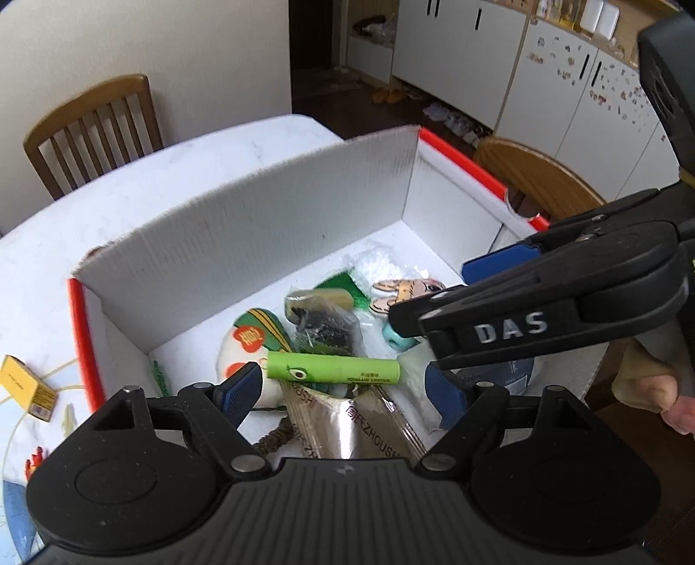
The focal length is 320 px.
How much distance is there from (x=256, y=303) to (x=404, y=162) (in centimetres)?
17.2

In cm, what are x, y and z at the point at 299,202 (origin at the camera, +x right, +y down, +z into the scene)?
(-3.2, -6.3, 22.9)

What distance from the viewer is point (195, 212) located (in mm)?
180

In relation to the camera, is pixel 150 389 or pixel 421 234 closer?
pixel 150 389

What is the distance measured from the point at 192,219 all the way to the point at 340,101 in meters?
2.353

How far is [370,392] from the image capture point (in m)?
0.186

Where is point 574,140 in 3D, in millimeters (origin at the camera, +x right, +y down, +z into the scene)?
(1158, -751, 1205)

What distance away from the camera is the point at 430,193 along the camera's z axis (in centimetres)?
27.0

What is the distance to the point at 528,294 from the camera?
80mm

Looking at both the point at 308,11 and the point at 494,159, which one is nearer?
the point at 494,159

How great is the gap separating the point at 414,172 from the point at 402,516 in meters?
0.275

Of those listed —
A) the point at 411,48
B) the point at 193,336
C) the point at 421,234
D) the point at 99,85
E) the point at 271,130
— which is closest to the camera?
the point at 193,336

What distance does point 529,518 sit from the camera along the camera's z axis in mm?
38

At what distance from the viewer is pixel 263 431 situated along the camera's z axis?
205 mm

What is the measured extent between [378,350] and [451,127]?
2134mm

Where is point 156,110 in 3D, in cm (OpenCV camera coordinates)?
(-63.6, -60.5, 84.5)

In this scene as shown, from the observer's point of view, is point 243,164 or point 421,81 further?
point 421,81

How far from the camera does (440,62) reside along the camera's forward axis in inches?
65.38

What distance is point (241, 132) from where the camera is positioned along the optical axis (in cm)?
42.3

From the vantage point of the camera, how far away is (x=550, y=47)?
1.017 m

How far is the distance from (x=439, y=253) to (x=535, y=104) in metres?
1.654

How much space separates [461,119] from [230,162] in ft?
6.543

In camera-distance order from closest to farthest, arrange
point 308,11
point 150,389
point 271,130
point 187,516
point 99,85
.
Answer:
point 187,516, point 150,389, point 271,130, point 99,85, point 308,11
